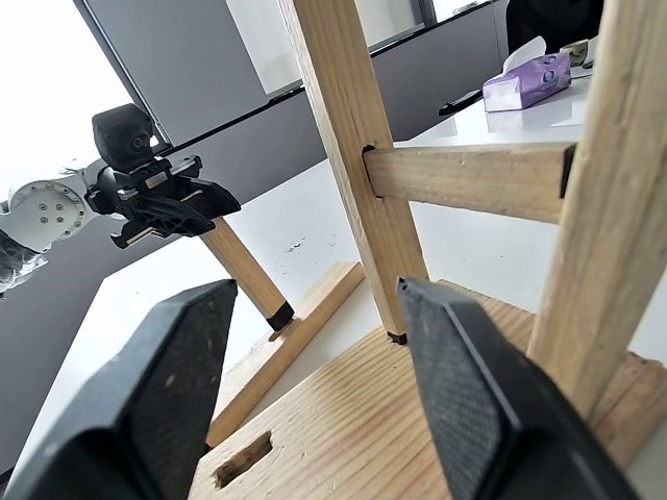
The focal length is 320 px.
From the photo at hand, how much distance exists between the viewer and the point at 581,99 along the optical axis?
20.39 inches

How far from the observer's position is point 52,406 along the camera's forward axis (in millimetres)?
370

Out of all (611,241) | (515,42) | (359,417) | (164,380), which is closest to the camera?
(164,380)

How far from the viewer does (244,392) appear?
0.24m

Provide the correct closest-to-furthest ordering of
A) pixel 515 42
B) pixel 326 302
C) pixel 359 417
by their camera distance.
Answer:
pixel 359 417
pixel 326 302
pixel 515 42

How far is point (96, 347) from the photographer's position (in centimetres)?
46.1

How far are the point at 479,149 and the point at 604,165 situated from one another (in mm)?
47

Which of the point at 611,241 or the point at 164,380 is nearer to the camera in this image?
the point at 164,380

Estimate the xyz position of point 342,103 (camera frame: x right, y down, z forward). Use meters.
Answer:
(0.009, -0.088, 0.169)

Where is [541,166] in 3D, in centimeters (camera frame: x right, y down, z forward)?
(6.8, -3.2, 10.0)

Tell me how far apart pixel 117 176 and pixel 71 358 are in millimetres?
355

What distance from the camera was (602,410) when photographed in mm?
136

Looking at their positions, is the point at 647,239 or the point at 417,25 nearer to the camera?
the point at 647,239

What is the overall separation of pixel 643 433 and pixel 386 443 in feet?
0.35

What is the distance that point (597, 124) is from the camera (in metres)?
0.08

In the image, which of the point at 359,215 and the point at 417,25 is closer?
the point at 359,215

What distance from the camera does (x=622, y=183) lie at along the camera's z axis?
7.7cm

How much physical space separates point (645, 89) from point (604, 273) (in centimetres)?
4.6

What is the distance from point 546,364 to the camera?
114 mm

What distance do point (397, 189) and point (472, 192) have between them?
0.146ft

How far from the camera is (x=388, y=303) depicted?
20.0 centimetres

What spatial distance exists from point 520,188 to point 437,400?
78mm

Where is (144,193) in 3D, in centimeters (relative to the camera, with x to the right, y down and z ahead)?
(-14.8, -6.1, 25.8)
